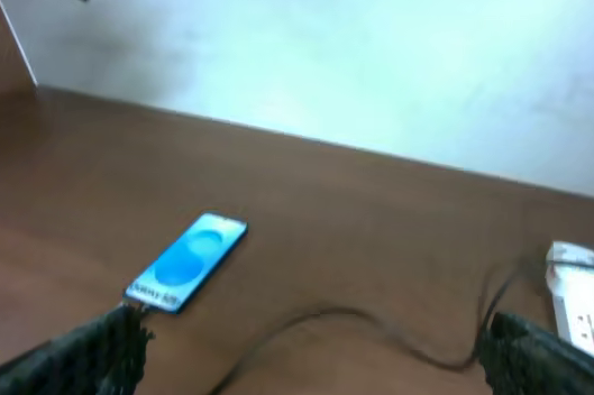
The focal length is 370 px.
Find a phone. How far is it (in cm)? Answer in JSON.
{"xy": [164, 287], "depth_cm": 40.8}
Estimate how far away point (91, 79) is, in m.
0.890
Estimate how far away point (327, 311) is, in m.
0.401
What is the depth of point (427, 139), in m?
0.669
